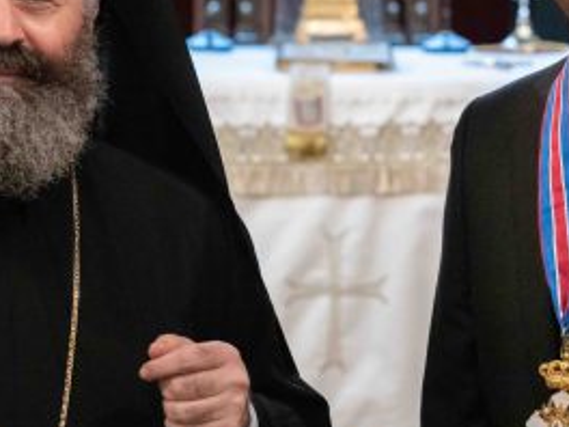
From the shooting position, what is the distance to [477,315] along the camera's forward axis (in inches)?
98.7

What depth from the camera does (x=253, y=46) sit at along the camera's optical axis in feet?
29.2

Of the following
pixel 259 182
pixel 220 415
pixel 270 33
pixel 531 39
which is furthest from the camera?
pixel 270 33

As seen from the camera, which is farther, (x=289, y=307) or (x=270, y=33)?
(x=270, y=33)

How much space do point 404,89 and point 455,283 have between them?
3793mm

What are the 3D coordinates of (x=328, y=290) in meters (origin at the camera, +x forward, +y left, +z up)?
(6.25, -0.16, -0.28)

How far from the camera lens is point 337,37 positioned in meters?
7.11

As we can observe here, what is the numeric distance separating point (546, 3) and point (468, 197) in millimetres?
6356

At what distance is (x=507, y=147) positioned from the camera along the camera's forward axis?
255 centimetres

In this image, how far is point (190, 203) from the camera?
2.82 metres

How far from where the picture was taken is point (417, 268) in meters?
6.28

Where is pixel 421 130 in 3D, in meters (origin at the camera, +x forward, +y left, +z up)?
(6.28, -0.51, 0.31)

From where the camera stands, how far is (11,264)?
2.69 m

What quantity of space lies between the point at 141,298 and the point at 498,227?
60 cm

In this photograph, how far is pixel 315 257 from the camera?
6.25 meters

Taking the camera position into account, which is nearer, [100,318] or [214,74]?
[100,318]

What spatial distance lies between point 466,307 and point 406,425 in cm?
378

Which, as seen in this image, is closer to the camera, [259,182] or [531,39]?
[259,182]

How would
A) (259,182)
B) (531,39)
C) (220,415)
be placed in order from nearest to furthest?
(220,415), (259,182), (531,39)

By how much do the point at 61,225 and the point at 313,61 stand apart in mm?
4085

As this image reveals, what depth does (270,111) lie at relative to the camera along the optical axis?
6.23 meters

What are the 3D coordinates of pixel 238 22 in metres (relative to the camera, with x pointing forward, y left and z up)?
(10.75, 0.29, 1.20)

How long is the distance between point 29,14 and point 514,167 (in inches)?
30.2
